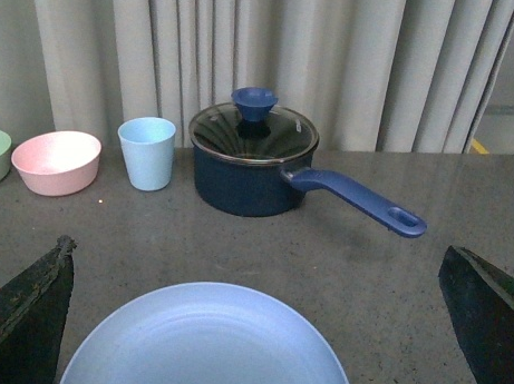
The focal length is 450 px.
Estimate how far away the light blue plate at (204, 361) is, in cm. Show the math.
Actual size ≈ 21.3 cm
Edges: (76, 351), (332, 351)
Size in pixels = 332 − 76 = 256 px
Depth = focal length × actual size ÷ size in pixels = 450 × 21.3 ÷ 256 = 37.4 cm
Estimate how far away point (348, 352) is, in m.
0.404
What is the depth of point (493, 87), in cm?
68.0
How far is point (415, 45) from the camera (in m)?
0.645
